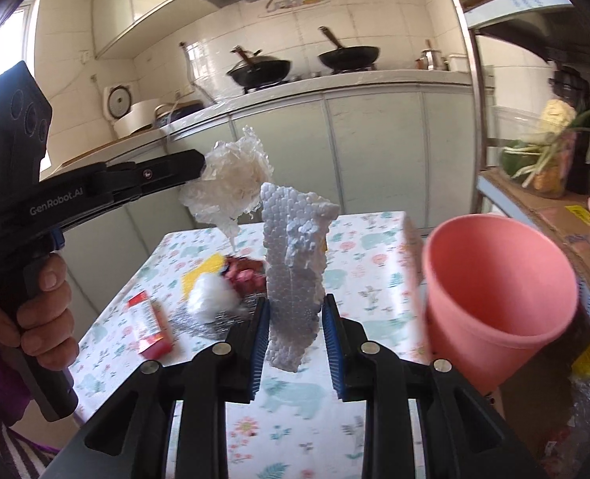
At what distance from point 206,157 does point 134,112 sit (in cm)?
140.7

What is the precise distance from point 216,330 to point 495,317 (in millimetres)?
450

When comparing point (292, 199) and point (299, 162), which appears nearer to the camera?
point (292, 199)

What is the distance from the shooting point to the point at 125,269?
2.493 ft

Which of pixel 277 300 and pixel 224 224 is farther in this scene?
pixel 224 224

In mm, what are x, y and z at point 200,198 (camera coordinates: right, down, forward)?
(-57, -25, 138)

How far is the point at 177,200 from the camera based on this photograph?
1.11 metres

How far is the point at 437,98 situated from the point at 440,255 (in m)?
0.82

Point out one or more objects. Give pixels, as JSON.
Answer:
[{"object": "crumpled clear plastic sheet", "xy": [231, 181]}]

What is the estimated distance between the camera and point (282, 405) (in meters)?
0.18

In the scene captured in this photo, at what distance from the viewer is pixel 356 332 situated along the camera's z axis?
8.8 cm

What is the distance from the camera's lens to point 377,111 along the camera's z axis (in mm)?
814

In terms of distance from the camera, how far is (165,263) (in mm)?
445

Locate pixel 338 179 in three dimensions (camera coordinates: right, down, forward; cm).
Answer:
(18.4, -25.5, 99.4)

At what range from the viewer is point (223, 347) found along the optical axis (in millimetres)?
77

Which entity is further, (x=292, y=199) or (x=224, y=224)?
(x=224, y=224)

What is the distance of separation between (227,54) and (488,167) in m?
1.56

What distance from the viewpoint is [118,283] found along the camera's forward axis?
71.4cm
